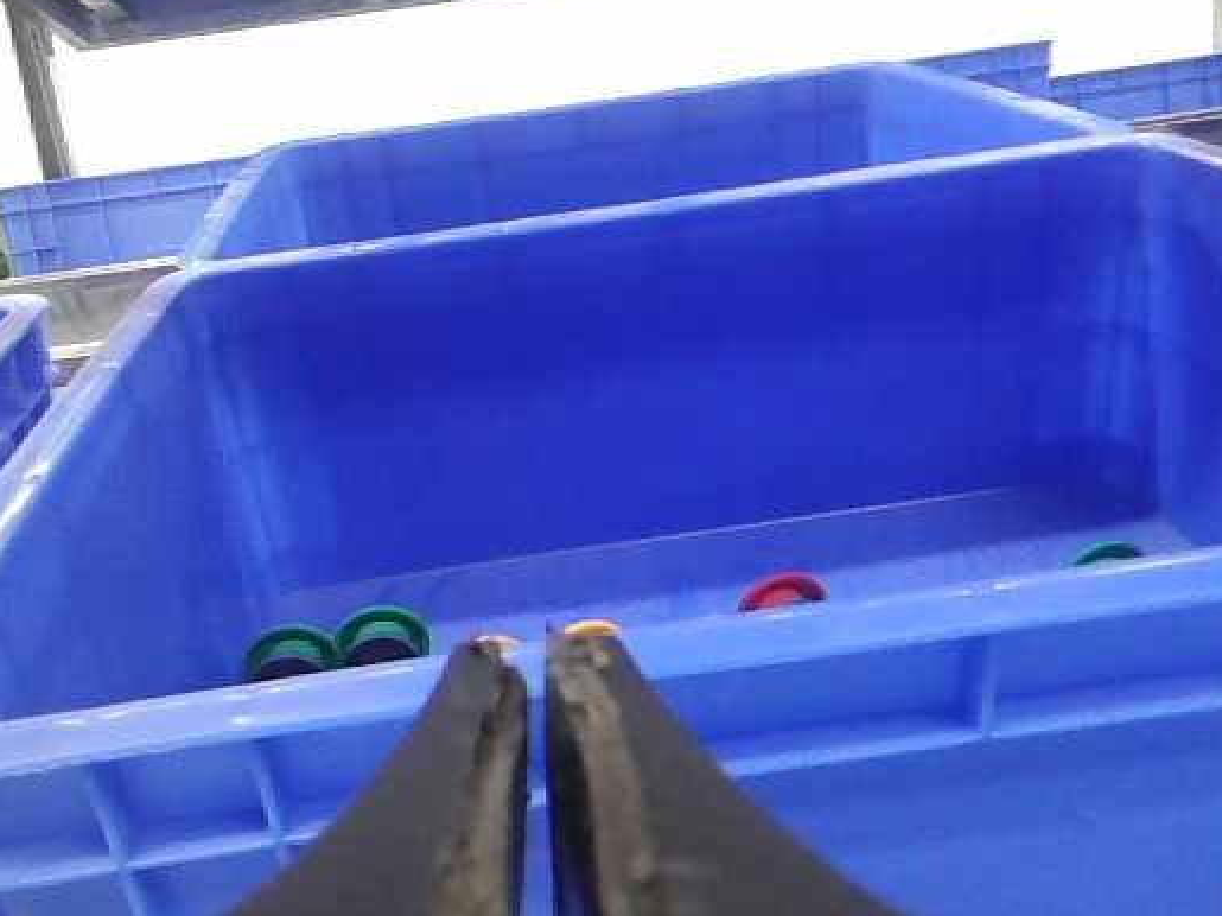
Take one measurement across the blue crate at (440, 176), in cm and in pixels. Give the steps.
Physical span ≈ 42.7 cm
Edge pixels: (214, 207), (1011, 97)
Apparent span = √((1011 − 214)² + (207 − 97)²) = 805 px
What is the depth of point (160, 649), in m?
0.38
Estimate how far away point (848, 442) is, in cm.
53.9
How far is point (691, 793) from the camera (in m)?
0.09
